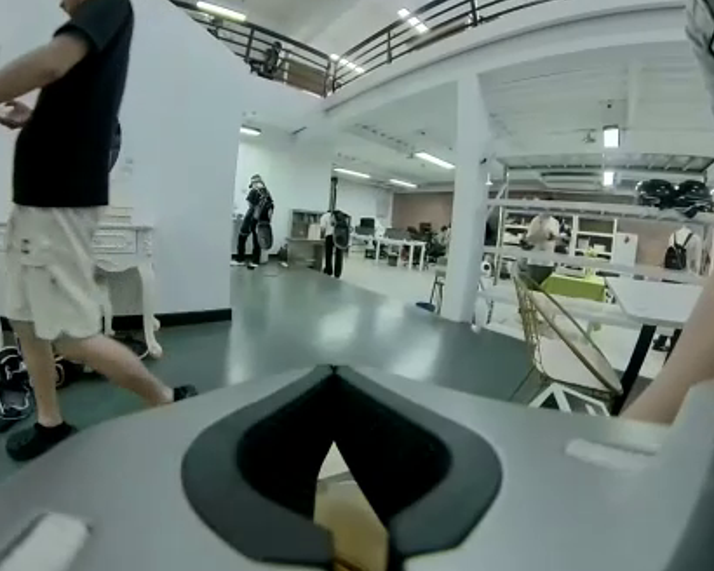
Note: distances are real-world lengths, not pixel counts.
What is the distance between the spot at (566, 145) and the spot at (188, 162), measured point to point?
Roughly 4.9 m in a straight line.
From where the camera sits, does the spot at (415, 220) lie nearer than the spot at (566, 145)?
No
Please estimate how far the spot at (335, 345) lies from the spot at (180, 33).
I'd say 2.4 m.
